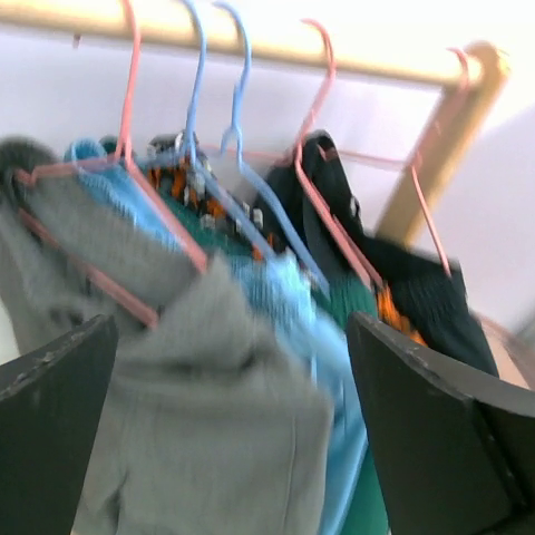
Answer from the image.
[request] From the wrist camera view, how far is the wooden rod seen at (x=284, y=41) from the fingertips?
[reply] The fingertips are 231 millimeters from the wooden rod seen at (x=284, y=41).
